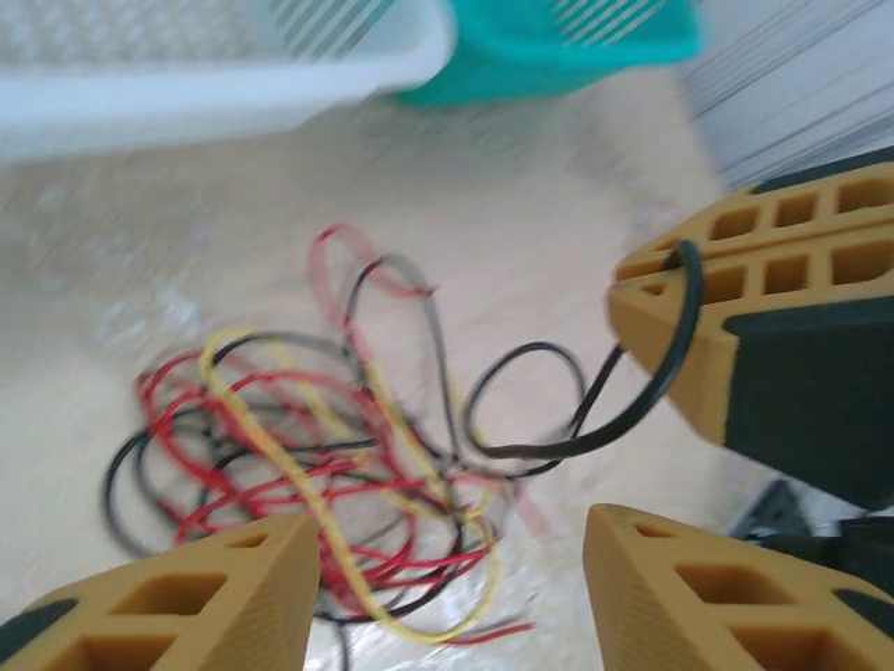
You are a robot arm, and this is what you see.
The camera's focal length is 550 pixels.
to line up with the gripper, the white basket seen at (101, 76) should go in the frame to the right.
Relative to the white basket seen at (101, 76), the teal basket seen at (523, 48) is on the right in the image.
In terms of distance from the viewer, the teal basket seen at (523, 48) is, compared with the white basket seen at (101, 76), farther.
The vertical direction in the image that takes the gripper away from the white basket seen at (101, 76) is down.
